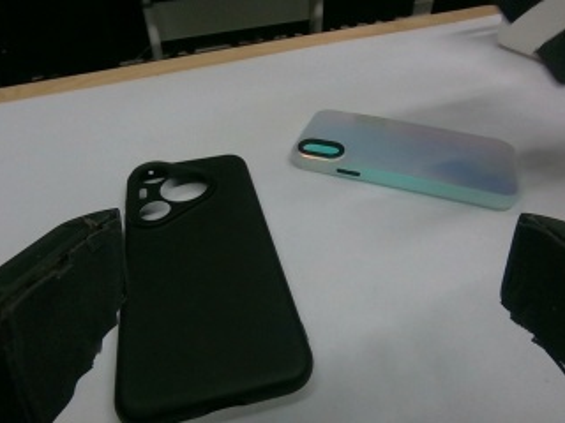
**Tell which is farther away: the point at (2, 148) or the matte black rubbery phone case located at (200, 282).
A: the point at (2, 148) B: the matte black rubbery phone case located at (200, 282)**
A

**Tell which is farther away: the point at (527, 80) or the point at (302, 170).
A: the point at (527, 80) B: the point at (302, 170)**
A

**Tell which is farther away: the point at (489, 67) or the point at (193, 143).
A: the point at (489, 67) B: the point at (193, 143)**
A

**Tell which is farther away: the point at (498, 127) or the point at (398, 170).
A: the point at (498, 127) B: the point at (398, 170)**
A

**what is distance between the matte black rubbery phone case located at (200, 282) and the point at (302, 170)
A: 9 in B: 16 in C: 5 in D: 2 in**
C

